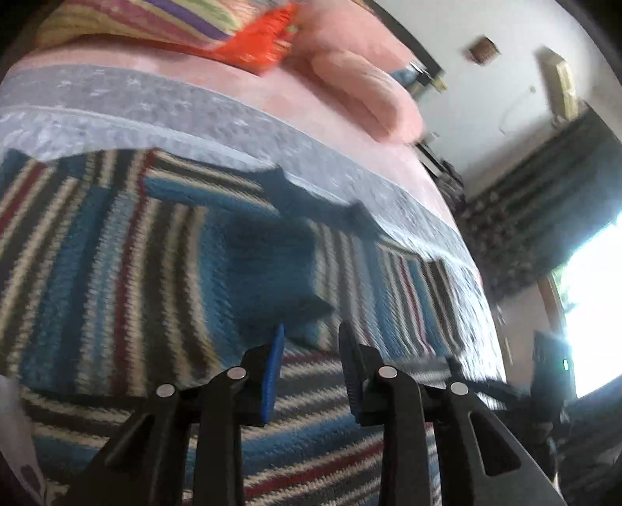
**Question:** How far does pixel column 383, row 103 lie from the point of view of this shot?
**Answer:** 0.569 m.

**Question:** What is the distance between pixel column 293, row 414 and pixel column 237, row 285, measured point to point?
**Answer:** 0.105 m.

**Question:** depth from camera for pixel column 209, row 104
**Answer:** 0.275 m.

